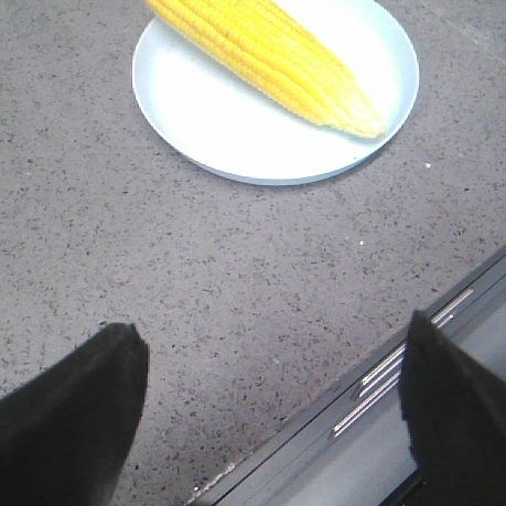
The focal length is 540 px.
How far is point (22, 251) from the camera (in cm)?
30.3
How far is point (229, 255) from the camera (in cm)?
30.4
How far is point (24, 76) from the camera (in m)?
0.37
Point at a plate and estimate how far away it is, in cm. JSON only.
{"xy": [211, 115], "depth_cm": 35.0}
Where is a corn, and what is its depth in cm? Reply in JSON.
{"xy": [249, 35], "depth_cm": 32.2}
